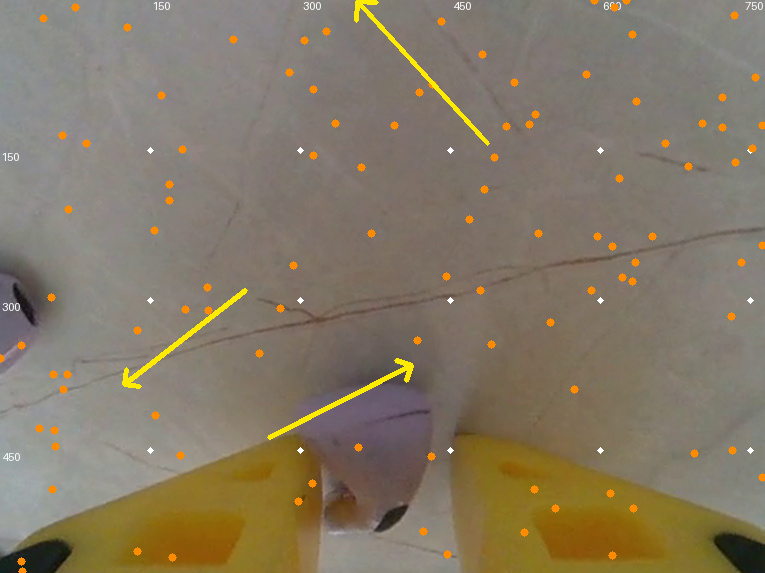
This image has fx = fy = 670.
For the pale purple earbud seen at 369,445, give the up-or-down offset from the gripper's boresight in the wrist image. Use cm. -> up 1.0 cm
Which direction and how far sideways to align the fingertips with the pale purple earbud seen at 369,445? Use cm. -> left 0.2 cm
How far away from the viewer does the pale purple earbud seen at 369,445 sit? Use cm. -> 8.4 cm
